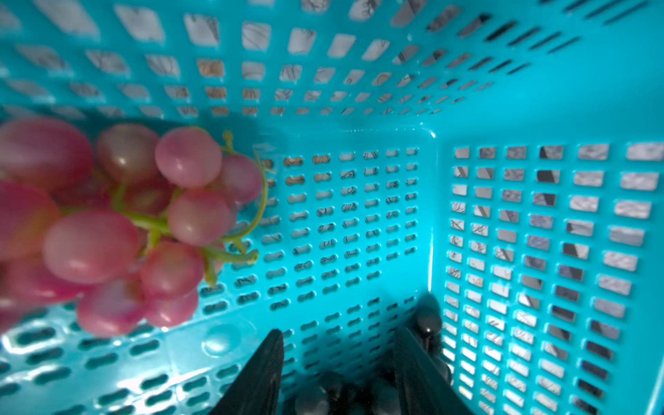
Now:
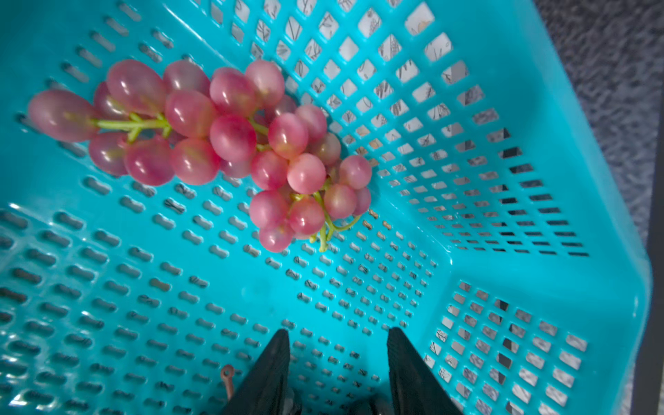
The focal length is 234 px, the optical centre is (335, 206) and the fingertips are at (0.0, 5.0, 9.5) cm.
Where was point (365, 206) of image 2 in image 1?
[262, 168]
